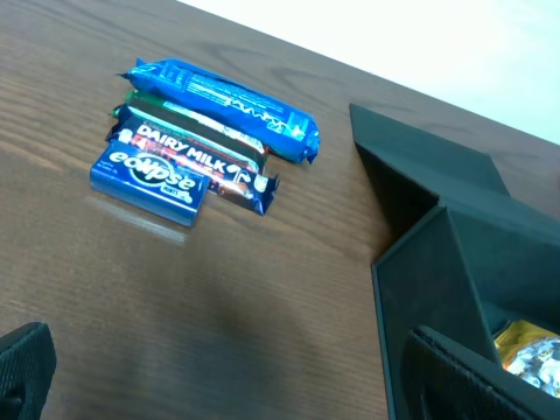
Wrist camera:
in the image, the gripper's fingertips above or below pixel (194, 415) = above
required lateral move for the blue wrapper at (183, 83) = left
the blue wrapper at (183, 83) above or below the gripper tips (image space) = above
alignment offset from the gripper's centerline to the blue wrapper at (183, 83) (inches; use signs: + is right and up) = (-1, 1)
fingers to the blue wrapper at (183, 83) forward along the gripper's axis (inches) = 11
